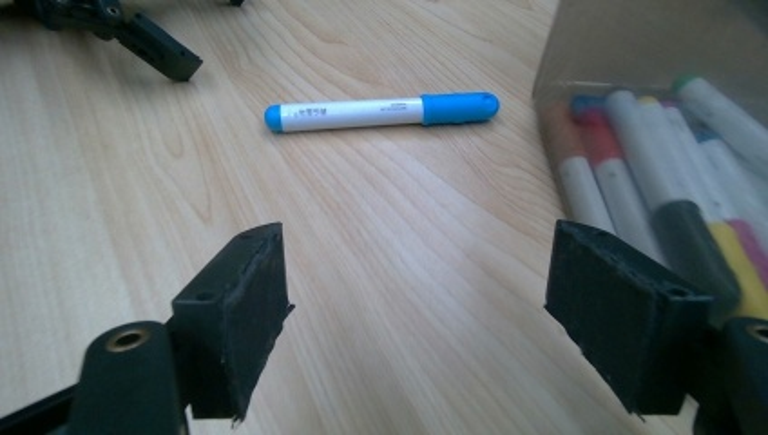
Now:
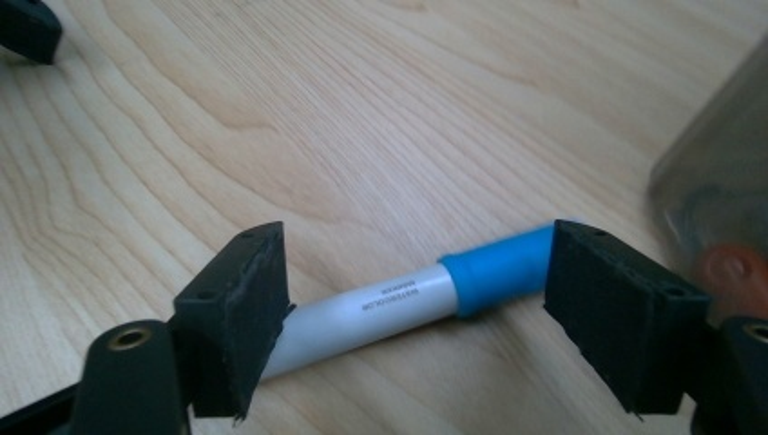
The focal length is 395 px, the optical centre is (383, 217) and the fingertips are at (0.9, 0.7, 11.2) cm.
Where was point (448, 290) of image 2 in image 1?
[419, 109]
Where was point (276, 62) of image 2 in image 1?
[351, 17]
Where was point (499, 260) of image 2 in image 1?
[447, 101]
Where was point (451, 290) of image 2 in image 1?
[421, 110]
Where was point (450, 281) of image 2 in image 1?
[421, 105]
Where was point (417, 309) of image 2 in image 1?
[403, 116]
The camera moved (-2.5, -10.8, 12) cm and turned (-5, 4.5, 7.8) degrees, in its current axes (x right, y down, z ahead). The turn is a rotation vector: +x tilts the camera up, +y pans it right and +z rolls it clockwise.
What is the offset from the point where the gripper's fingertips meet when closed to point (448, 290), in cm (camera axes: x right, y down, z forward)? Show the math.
Match in image 1: (419, 109)
Lens distortion: small
With the camera's turn undone = (419, 109) rotated by (5, -4.5, -7.8) degrees = (371, 69)
Parallax in y = 69 - 290 = -221 px
Pixels from centre = 69 - 217 = -148 px
Depth = (focal length * move down - pixels from centre * move ahead) / parallax = (395 * (-10.8) - (-148) * 12) / (-221) = (-4266 - (-1776)) / (-221) = -2490 / (-221) = 11.3 cm
Right of the camera = (x - centre x) * depth / focal length = (448 - 383) * 11.3 / 395 = 1.9 cm
Down from the camera = (y - centre y) * depth / focal length = (290 - 217) * 11.3 / 395 = 2.1 cm
Offset = (right, down, depth) - fingertips = (1.9, 2.1, 11.3) - (0.9, 0.7, 11.2) = (1.0, 1.4, 0.1) cm
Between the fingers? maybe
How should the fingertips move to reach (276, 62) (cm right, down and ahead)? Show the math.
Match in image 1: (351, 17)
Lens distortion: small
With the camera's turn undone = (351, 17) rotated by (5, -4.5, -7.8) degrees = (286, -22)
Parallax in y = -22 - 62 = -84 px
Pixels from centre = -22 - 217 = -239 px
Depth = (focal length * move down - pixels from centre * move ahead) / parallax = (395 * (-10.8) - (-239) * 12) / (-84) = (-4266 - (-2868)) / (-84) = -1398 / (-84) = 16.6 cm
Right of the camera = (x - centre x) * depth / focal length = (276 - 383) * 16.6 / 395 = -4.5 cm
Down from the camera = (y - centre y) * depth / focal length = (62 - 217) * 16.6 / 395 = -6.5 cm
Offset = (right, down, depth) - fingertips = (-4.5, -6.5, 16.6) - (0.9, 0.7, 11.2) = (-5.4, -7.2, 5.4) cm
Between the fingers? no
